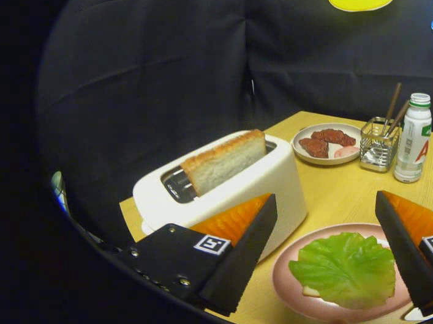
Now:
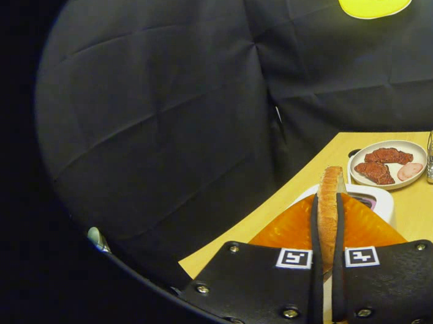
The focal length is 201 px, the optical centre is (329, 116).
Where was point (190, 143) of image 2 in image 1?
[166, 100]
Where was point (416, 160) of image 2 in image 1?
[356, 144]
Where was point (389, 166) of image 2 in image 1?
[330, 145]
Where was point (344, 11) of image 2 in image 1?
[329, 1]
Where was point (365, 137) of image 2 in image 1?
[322, 118]
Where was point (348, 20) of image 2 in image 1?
[331, 10]
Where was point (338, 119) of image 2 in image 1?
[304, 99]
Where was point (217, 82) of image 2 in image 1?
[202, 48]
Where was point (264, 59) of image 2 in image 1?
[250, 34]
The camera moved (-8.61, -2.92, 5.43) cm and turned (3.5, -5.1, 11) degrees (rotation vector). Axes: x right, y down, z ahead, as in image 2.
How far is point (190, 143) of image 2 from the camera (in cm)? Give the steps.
In image 1: (166, 100)
Lens distortion: too large to triangulate
Depth ≈ 61.2 cm
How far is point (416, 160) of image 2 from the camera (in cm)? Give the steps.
In image 1: (356, 144)
Lens distortion: too large to triangulate
Depth ≈ 48.0 cm
